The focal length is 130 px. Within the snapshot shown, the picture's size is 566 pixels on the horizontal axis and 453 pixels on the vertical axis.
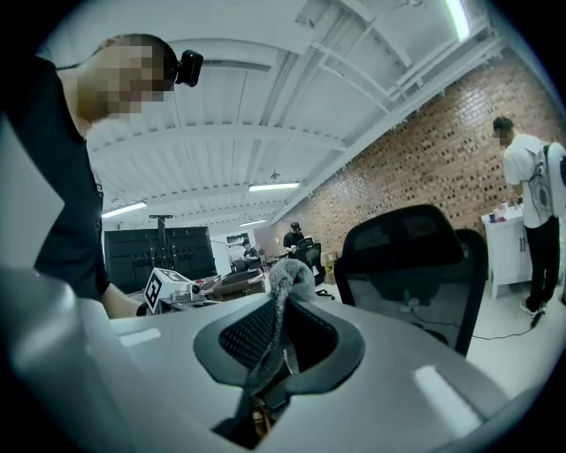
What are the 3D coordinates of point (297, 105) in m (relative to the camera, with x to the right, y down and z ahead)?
(0.177, -1.599, 1.422)

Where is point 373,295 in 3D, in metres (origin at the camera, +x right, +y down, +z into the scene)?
(0.309, 0.242, 0.382)

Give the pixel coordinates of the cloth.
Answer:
(288, 278)

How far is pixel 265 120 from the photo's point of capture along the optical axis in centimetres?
157.5

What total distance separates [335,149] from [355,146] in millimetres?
390

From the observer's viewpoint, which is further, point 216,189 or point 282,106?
point 216,189

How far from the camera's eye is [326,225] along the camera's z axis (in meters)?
3.266

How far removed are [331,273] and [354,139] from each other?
2.906 metres

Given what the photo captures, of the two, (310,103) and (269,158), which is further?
(269,158)

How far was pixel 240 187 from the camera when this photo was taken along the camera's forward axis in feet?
10.033

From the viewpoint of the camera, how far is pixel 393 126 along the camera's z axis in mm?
1442

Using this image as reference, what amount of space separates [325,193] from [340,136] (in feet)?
4.297

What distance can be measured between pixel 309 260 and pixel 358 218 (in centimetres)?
129.4

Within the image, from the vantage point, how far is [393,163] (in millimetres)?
1650

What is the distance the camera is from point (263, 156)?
2.292 meters

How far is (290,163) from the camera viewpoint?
2701 mm

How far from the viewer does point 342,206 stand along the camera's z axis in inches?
107.64

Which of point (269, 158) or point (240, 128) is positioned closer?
point (240, 128)
